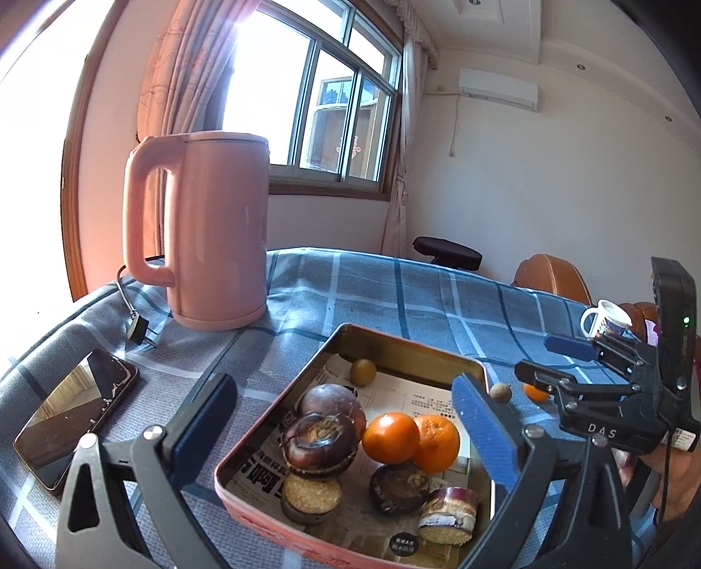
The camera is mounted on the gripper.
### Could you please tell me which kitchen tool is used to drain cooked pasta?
A colander.

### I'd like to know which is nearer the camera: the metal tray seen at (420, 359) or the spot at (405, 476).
Comparing the metal tray seen at (420, 359) and the spot at (405, 476), the smaller distance from the camera belongs to the spot at (405, 476).

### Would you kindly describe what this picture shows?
A table with a blue plaid cloth holds a pink kettle, a phone and a tin of fruit and other items, with gripper jaws in the foreground and a bright window behind.

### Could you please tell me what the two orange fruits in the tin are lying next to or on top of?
They are next to some dark, round items and on top of printed paper lining the tin.

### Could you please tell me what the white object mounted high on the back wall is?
It is a wall-mounted air conditioner.

